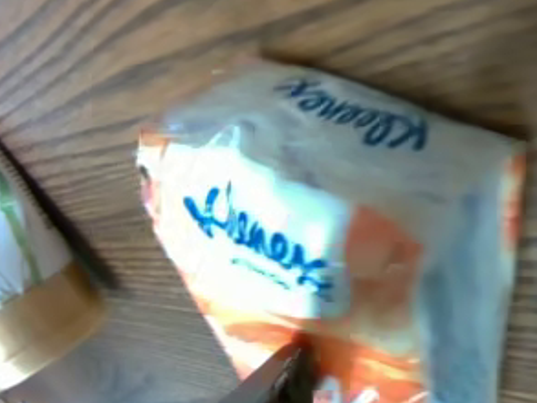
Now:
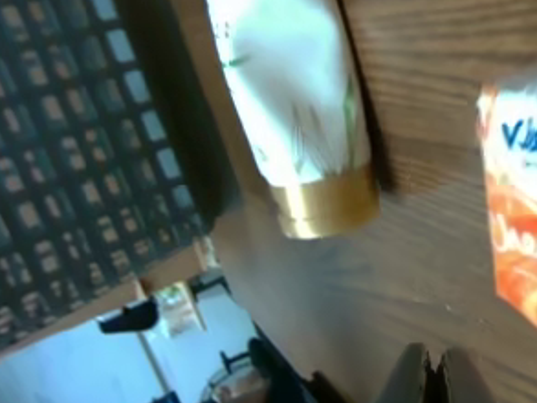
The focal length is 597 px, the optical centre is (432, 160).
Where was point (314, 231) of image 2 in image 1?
[23, 370]
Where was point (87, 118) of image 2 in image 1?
out of view
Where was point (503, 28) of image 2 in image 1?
[86, 48]
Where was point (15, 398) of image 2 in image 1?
out of view
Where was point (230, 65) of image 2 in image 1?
out of view
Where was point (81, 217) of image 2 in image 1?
out of view
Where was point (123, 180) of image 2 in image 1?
out of view
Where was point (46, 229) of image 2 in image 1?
out of view
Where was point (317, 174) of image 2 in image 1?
out of view
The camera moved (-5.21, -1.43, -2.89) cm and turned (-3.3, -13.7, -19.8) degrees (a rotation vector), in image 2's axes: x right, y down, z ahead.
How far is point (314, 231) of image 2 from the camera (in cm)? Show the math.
In image 1: (23, 370)
Lens distortion: too large to triangulate
Depth ≈ 26.3 cm
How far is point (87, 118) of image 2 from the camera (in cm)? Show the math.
In image 1: out of view, so can't triangulate
Depth ≈ 49.0 cm
